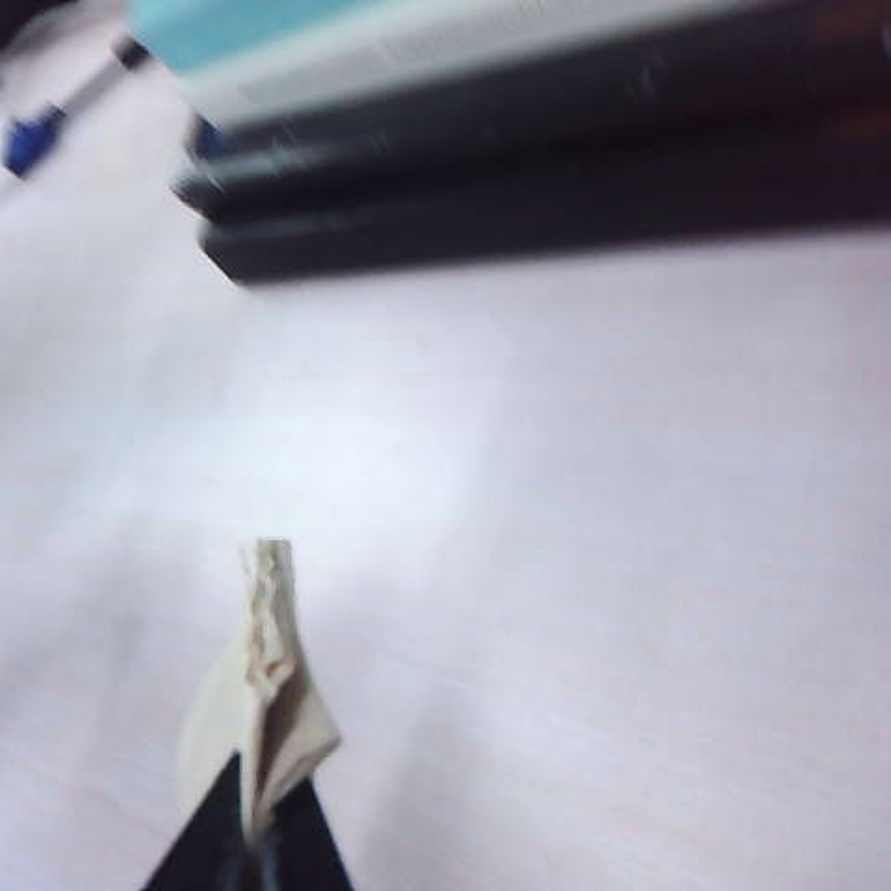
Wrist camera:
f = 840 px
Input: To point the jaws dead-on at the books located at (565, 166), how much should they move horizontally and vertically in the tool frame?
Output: right by 6.4 cm, up by 2.5 cm
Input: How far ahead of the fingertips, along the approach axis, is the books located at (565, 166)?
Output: 17.7 cm
